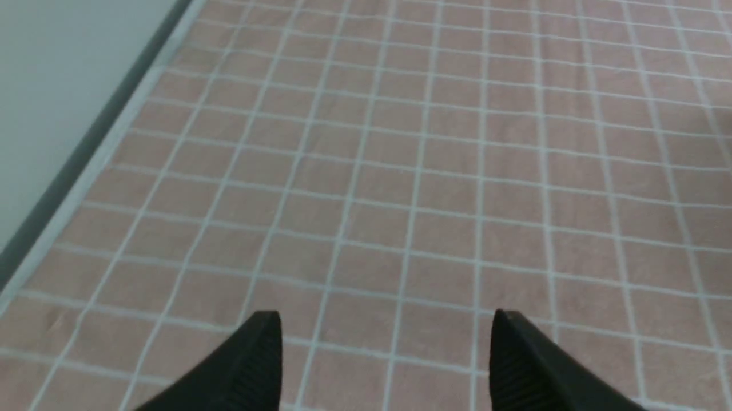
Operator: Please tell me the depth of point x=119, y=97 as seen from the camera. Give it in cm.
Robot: The depth is 46.9 centimeters.
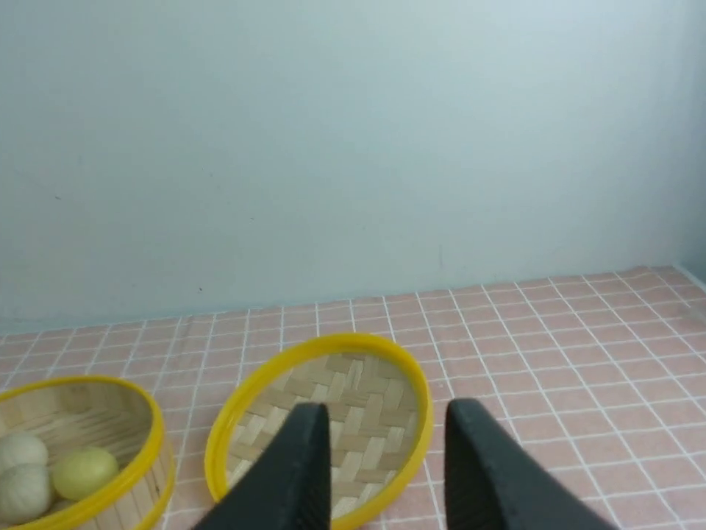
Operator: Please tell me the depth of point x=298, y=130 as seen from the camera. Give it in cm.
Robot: The depth is 84.1 centimeters.
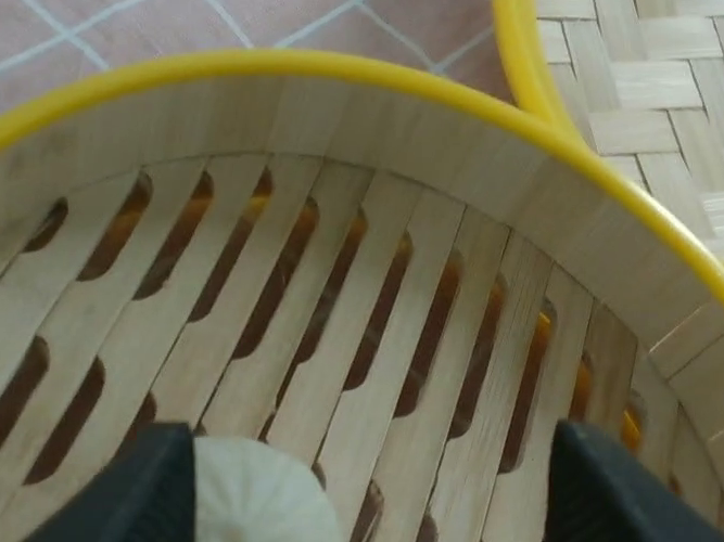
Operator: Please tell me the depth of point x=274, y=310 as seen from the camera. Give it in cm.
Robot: The depth is 23.7 centimeters.
